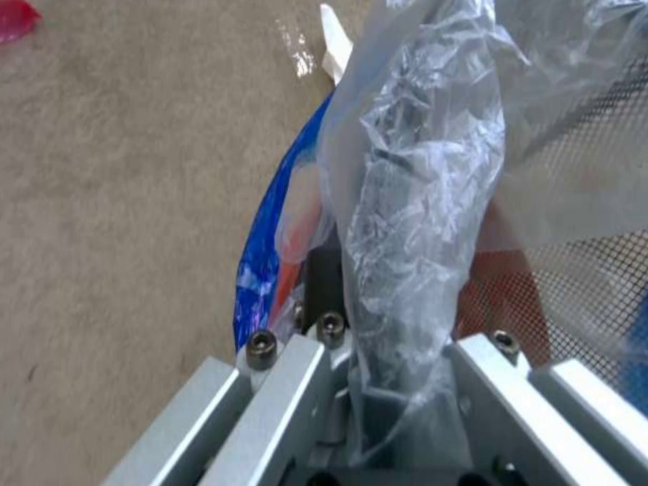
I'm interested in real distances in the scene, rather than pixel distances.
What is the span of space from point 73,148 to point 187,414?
0.478 metres

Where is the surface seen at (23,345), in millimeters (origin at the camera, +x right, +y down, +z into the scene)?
(-312, 80, 359)

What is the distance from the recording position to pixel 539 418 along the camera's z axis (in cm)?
6.8

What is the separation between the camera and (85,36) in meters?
0.488

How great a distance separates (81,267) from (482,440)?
0.451 metres

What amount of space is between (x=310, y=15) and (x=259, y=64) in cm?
15.2

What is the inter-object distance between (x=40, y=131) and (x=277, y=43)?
1.193ft

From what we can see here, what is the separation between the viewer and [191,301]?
431mm

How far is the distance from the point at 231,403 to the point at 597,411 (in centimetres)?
7.8

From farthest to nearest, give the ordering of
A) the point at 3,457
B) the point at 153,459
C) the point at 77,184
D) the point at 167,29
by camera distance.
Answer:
1. the point at 167,29
2. the point at 77,184
3. the point at 3,457
4. the point at 153,459

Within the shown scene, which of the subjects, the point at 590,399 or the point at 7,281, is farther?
the point at 7,281

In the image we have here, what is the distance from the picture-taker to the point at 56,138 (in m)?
0.433

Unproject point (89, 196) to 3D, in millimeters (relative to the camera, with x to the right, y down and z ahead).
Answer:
(-289, -43, 426)

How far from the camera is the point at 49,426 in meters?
0.347

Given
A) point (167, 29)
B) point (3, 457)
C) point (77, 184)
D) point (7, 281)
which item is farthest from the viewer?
point (167, 29)

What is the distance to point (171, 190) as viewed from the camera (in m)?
0.465

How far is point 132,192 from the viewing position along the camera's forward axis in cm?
44.6

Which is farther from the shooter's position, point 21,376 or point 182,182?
point 182,182

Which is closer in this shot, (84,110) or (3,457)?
(3,457)

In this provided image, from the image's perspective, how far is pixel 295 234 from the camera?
5.50 inches

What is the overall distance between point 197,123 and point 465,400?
50.4 centimetres

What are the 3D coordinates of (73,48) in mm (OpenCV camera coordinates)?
(-346, -202, 476)

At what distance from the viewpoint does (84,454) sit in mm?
350
